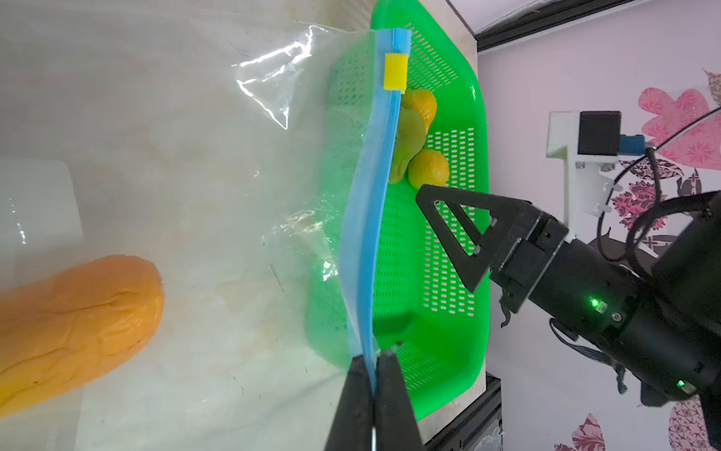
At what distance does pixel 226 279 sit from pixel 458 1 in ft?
2.279

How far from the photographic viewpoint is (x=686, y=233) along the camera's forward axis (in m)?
0.197

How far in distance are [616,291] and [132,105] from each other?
0.340 metres

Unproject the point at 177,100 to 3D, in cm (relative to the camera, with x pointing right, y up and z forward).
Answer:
(-13.4, 8.7, 24.2)

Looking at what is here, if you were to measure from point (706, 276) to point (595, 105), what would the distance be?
0.585 meters

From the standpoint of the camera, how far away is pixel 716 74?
1.720 feet

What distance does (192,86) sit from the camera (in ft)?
0.817

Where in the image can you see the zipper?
(373, 188)

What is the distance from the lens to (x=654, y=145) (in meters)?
0.572

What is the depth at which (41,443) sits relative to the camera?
198mm

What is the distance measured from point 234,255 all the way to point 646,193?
2.276ft

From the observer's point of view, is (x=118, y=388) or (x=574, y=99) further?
(x=574, y=99)

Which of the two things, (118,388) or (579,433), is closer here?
(118,388)

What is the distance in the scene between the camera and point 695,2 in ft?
1.762

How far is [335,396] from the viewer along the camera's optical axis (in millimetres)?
371

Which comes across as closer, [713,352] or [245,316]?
[713,352]

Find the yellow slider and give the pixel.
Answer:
[394, 71]

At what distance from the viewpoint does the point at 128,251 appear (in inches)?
8.79

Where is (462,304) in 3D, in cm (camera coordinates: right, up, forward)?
(13.5, -9.4, 45.0)

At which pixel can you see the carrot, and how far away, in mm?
(25, 329), 159 mm
